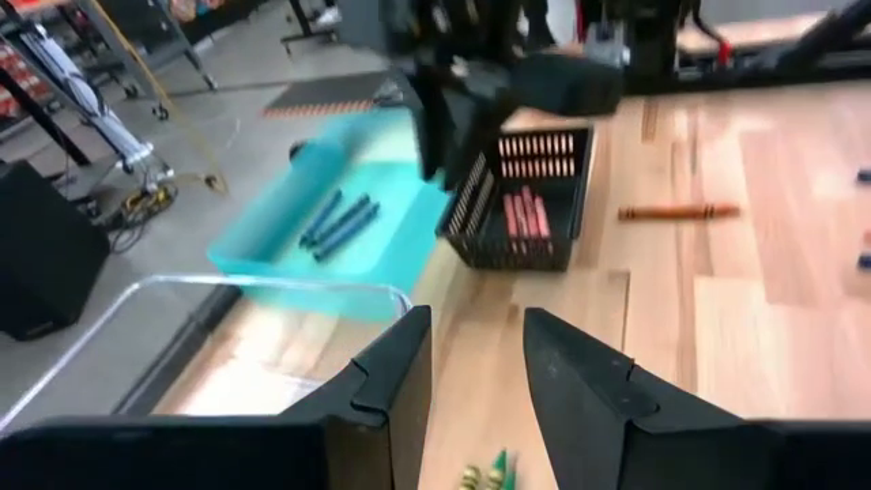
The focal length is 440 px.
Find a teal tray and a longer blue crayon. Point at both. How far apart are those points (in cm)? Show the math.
Teal tray: at (358, 158), depth ≈ 57.5 cm
Longer blue crayon: at (358, 223), depth ≈ 47.5 cm
Gap across the image ≈ 9.3 cm
Depth gap = 57.5 − 47.5 = 10.0 cm
Total distance = √(gap across the image² + depth gap²) = √(9.3² + 10.0²) = 13.7 cm
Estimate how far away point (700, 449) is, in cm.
4.6
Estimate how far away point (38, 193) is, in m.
2.003
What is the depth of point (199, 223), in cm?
229.7
